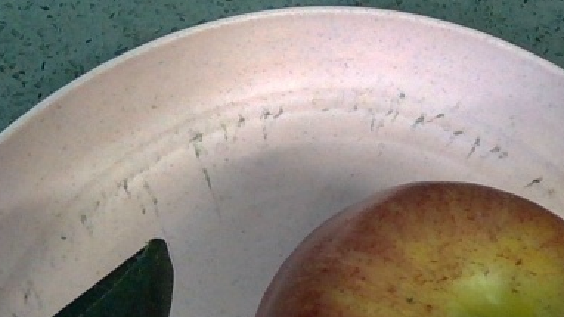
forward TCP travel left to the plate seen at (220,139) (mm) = 74
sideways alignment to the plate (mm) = 47 to the left
